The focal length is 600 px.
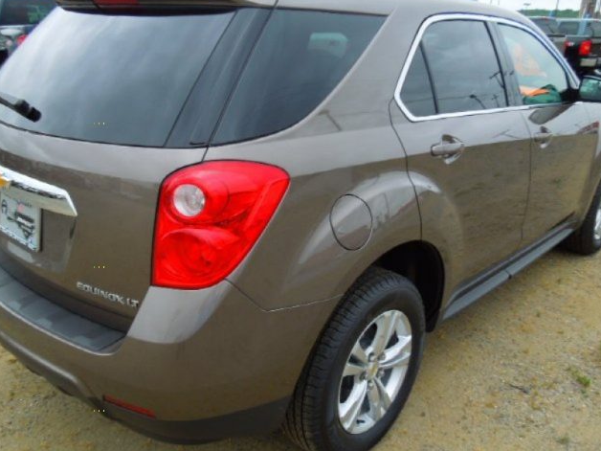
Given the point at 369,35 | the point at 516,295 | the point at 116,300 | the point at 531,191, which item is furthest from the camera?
the point at 516,295

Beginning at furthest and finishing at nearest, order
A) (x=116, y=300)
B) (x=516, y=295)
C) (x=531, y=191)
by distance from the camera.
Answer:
(x=516, y=295)
(x=531, y=191)
(x=116, y=300)

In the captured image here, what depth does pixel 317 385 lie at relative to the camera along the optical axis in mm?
2034

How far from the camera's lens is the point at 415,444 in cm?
250

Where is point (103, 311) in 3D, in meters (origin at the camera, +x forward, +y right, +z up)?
(1.88, -0.62, -0.27)

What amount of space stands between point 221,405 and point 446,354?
1.67 m

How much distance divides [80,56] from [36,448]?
5.07 feet

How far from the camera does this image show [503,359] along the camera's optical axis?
3129mm

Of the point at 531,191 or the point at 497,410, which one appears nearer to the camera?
the point at 497,410

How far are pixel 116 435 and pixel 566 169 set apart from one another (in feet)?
9.38

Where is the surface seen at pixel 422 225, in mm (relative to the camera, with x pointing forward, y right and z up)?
(2328, 472, 0)

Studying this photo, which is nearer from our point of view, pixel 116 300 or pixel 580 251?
pixel 116 300

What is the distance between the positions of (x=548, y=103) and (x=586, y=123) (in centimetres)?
53

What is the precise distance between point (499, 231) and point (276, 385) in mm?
1586

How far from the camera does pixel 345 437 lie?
88.6 inches

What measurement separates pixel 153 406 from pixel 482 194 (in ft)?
5.66

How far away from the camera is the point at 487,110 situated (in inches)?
111

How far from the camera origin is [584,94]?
365cm

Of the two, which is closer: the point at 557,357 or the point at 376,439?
the point at 376,439

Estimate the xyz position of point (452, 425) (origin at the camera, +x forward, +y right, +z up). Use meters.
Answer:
(2.61, 0.66, -0.86)

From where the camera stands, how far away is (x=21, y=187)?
6.58 ft

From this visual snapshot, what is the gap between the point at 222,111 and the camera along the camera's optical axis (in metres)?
1.79

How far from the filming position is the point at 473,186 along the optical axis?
2646 millimetres
